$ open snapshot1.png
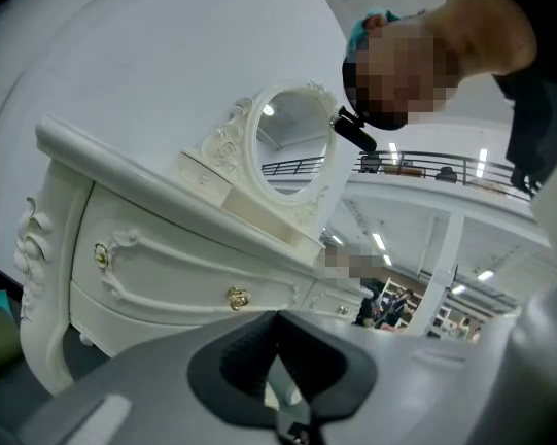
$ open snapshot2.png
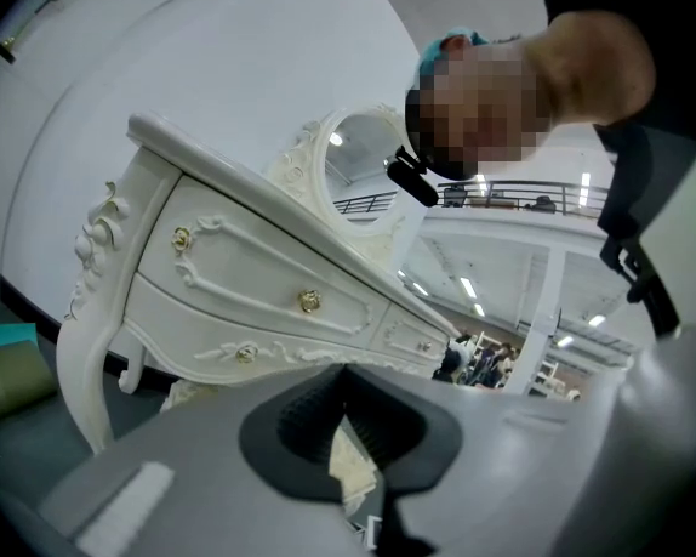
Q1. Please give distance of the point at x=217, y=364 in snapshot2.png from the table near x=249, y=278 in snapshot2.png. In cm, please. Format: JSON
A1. {"value_cm": 11.5}

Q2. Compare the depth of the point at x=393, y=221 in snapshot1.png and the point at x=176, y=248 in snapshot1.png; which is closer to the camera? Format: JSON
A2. {"value": "point at x=176, y=248 in snapshot1.png"}

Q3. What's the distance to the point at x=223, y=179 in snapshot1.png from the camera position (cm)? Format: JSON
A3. {"value_cm": 41.0}

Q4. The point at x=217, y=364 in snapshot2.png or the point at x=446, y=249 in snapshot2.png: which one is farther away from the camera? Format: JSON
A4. {"value": "point at x=446, y=249 in snapshot2.png"}

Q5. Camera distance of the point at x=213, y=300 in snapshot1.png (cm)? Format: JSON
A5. {"value_cm": 16.8}

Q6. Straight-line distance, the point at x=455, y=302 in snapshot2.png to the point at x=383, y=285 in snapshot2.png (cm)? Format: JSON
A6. {"value_cm": 611.5}

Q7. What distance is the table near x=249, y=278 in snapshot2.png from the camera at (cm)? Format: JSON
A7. {"value_cm": 18.0}

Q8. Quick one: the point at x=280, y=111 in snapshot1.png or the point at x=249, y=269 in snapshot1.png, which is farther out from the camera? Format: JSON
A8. {"value": "point at x=280, y=111 in snapshot1.png"}

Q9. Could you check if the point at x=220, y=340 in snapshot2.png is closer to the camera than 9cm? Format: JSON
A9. {"value": false}

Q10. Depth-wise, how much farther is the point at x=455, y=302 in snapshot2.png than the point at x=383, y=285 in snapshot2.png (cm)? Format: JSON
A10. {"value_cm": 505.8}

